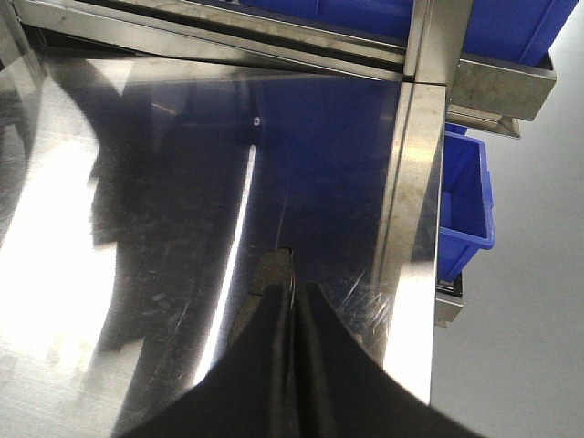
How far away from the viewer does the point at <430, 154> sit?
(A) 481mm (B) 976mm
A
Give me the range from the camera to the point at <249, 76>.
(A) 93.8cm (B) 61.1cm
B
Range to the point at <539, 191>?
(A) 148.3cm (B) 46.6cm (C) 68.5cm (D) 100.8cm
A
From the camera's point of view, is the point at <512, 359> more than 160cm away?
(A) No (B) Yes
A
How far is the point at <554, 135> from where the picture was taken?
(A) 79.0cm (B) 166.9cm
B
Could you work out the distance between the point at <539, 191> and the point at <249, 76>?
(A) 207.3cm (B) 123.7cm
B
